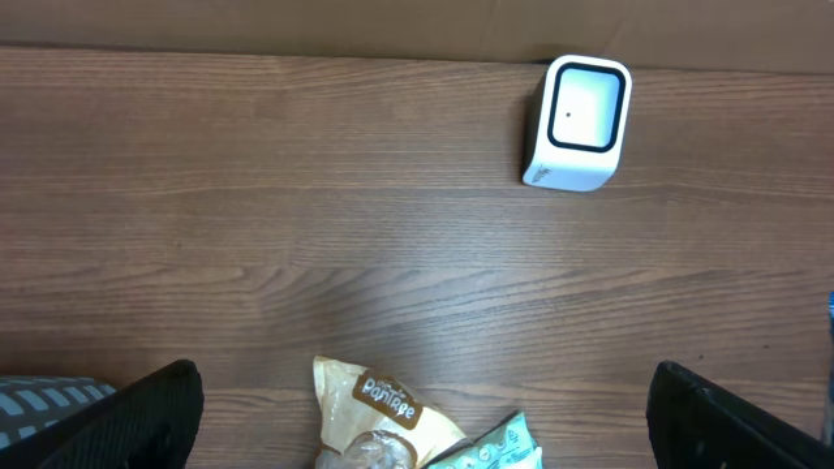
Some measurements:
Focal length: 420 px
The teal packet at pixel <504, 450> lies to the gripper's right.
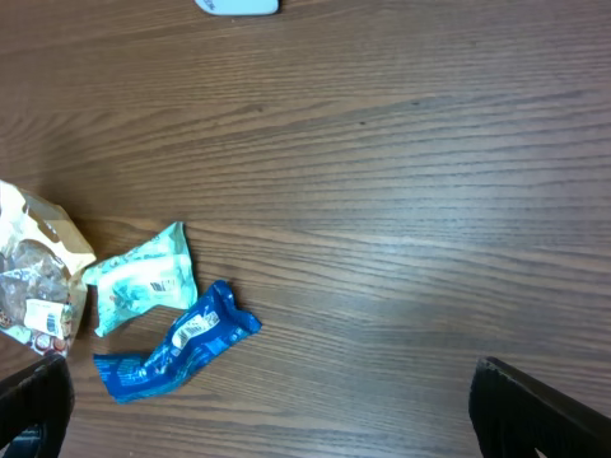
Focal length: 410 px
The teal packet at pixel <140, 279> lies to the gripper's left.
